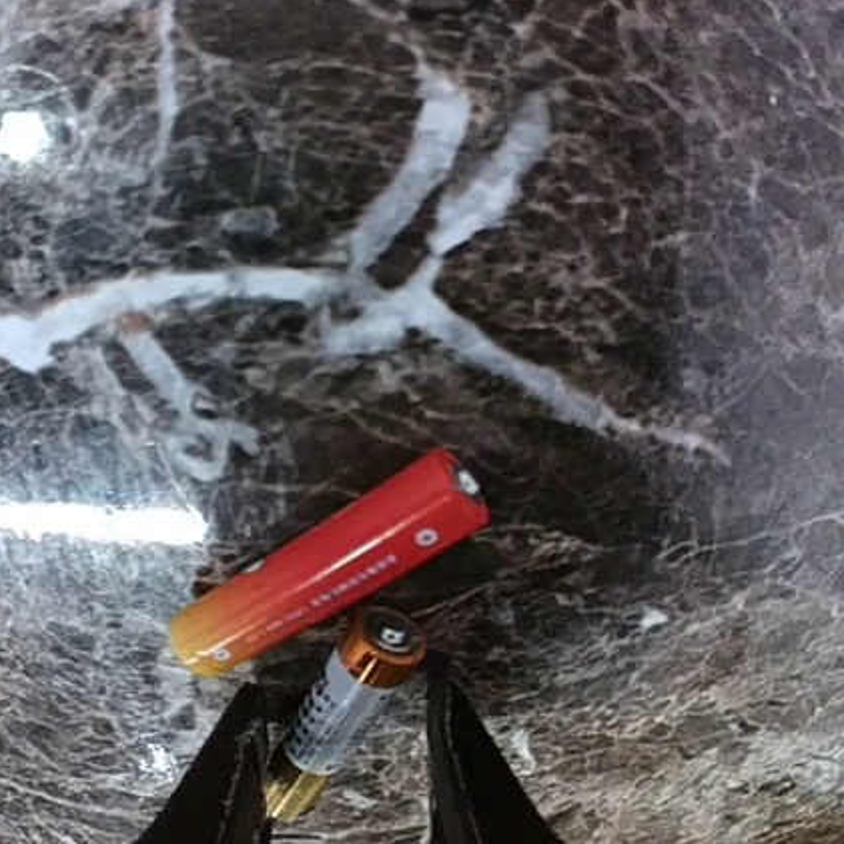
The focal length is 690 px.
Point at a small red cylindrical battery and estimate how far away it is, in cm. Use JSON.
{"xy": [428, 508], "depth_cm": 7.1}
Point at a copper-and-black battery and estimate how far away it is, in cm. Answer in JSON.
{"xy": [377, 654], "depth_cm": 8.2}
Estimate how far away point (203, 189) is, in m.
0.07
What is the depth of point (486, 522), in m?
0.07
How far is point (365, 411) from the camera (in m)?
0.08
